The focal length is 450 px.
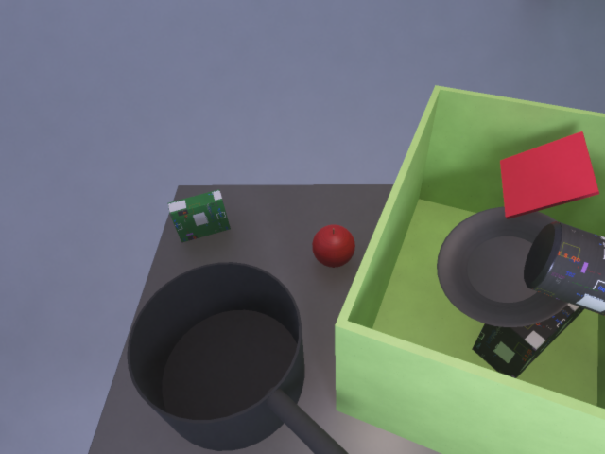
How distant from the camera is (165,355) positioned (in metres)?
0.61

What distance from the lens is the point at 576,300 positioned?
0.44 m

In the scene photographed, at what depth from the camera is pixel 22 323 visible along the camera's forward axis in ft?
4.72

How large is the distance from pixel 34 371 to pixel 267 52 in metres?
1.89

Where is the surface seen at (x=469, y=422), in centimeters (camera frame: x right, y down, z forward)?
(16.0, 18.7, 43.0)

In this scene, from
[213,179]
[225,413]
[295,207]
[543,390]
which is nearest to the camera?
[543,390]

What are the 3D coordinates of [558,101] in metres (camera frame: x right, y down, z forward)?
(1.151, -0.564, 2.018)

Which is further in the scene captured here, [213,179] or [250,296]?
[213,179]

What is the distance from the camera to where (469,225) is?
1.906ft

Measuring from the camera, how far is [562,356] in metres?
0.59

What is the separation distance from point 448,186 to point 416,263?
0.14m

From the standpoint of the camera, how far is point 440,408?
0.43 metres

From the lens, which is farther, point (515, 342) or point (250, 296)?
point (250, 296)

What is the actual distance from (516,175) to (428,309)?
218 mm

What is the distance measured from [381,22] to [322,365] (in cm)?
247.7

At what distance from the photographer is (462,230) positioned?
581mm

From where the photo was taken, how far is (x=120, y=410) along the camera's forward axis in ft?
1.90

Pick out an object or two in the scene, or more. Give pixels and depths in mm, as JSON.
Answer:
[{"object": "tile", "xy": [547, 176], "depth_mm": 551}, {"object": "plate", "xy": [494, 269], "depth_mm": 550}, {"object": "box", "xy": [198, 216], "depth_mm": 724}, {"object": "pot", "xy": [224, 358], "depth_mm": 612}]
